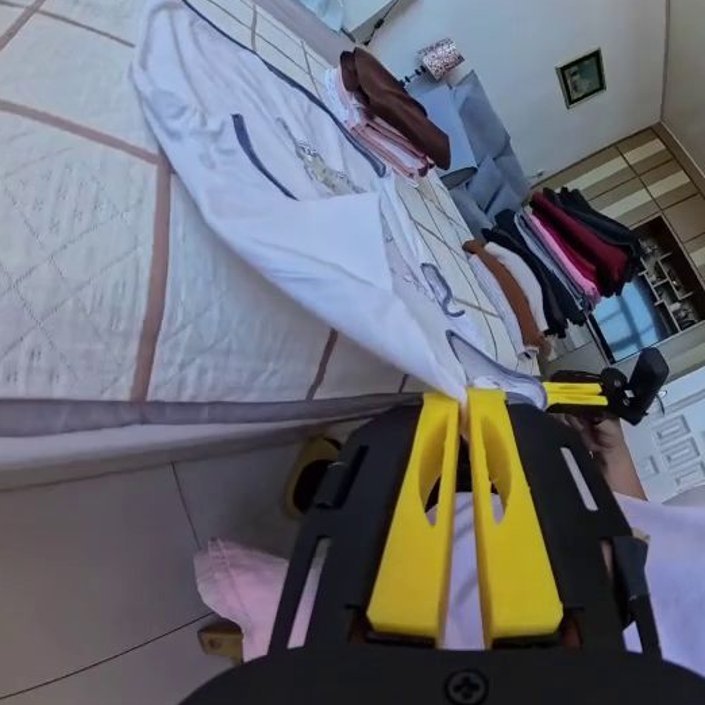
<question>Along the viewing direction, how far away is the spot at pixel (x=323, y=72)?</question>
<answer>about 0.84m</answer>
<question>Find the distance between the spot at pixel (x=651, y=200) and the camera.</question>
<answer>about 2.95m</answer>
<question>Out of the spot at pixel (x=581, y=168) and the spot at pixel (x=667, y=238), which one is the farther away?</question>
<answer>the spot at pixel (x=581, y=168)</answer>
